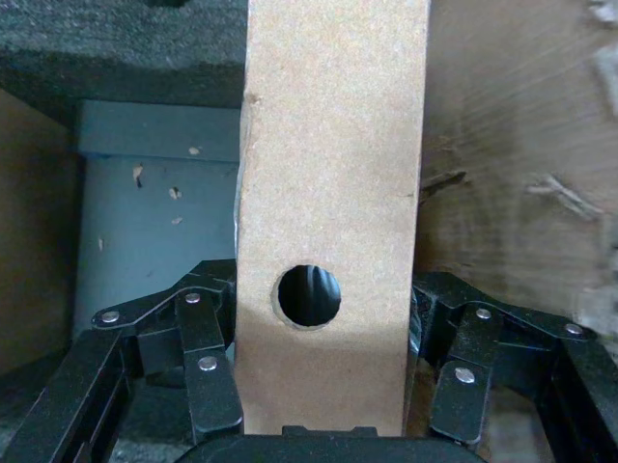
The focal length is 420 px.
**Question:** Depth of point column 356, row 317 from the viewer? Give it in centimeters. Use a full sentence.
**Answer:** The depth of point column 356, row 317 is 12.4 cm.

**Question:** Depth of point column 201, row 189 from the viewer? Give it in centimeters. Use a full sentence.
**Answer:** The depth of point column 201, row 189 is 30.5 cm.

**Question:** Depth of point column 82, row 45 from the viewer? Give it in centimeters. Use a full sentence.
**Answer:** The depth of point column 82, row 45 is 23.0 cm.

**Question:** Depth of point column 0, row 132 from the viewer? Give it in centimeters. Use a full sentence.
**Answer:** The depth of point column 0, row 132 is 27.1 cm.

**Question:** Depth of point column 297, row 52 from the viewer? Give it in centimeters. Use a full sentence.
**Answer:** The depth of point column 297, row 52 is 12.1 cm.

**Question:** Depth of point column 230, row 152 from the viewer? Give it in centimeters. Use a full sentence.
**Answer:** The depth of point column 230, row 152 is 29.4 cm.

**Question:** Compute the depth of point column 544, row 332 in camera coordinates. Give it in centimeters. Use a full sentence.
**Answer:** The z-distance from the camera to point column 544, row 332 is 10.5 cm.

